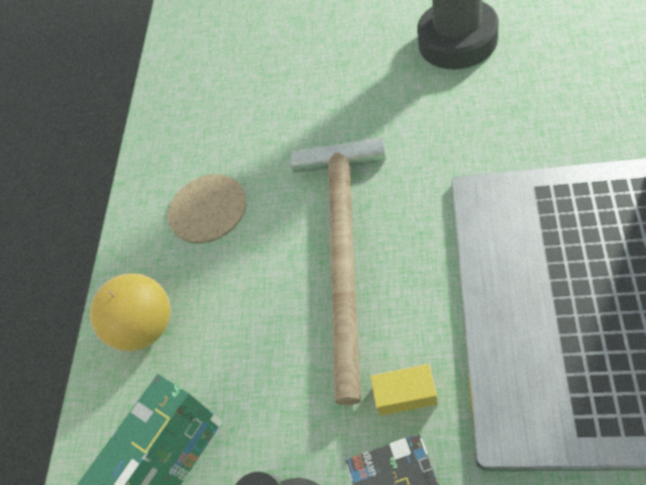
checking depth order, the block at pixel (404, 390) or the spot at (452, 140) nearer the camera?
a) the block at pixel (404, 390)
b) the spot at (452, 140)
Answer: a) the block at pixel (404, 390)
What is the Euclidean distance between the block at pixel (404, 390) and the coaster at pixel (207, 208)?
a) 70.3 centimeters
b) 33.1 centimeters
c) 15.6 centimeters
Answer: b) 33.1 centimeters
Estimate depth: the coaster at pixel (207, 208).
a) 43.9 centimeters
b) 75.9 centimeters
Answer: b) 75.9 centimeters
Under 100 centimeters from the camera, the hammer at pixel (342, 253)?
a) Yes
b) No
Answer: a) Yes
What distance is the spot at (516, 190) from the camera at?
a) 35.4 centimeters
b) 67.7 centimeters
Answer: b) 67.7 centimeters
What's the spatial distance between the hammer at pixel (342, 253) and the spot at (552, 345)?
a) 13.6 centimeters
b) 22.3 centimeters
Answer: b) 22.3 centimeters
Along the viewing direction, how far away is the spot at (467, 92)?
a) 77.7 centimeters
b) 48.7 centimeters
Answer: a) 77.7 centimeters
Please tell me whether the spot at (95, 180) or the spot at (552, 345) is farther from the camera.
a) the spot at (552, 345)
b) the spot at (95, 180)
Answer: b) the spot at (95, 180)
